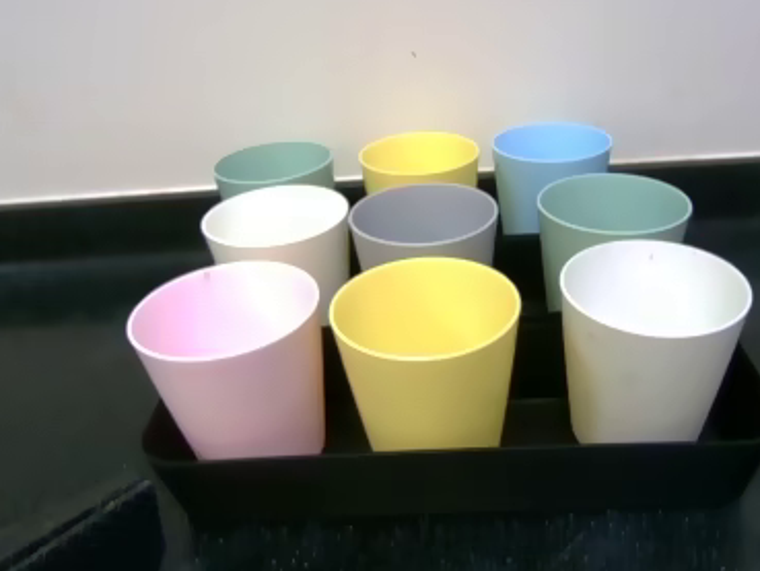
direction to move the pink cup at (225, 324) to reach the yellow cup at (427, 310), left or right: right
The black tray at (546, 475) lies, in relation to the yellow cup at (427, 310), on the right side of it in the image.
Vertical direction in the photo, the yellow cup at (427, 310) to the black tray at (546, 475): down.
